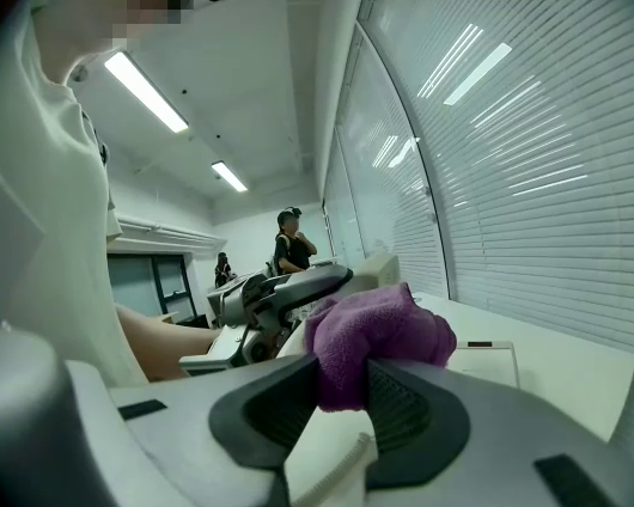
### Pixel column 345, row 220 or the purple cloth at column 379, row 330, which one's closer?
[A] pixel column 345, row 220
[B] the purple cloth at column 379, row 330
B

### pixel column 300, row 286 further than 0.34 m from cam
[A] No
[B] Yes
A

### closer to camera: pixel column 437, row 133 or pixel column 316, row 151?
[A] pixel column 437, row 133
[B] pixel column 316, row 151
A

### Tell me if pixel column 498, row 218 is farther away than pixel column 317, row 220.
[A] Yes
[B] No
B

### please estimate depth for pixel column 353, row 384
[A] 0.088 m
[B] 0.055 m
A

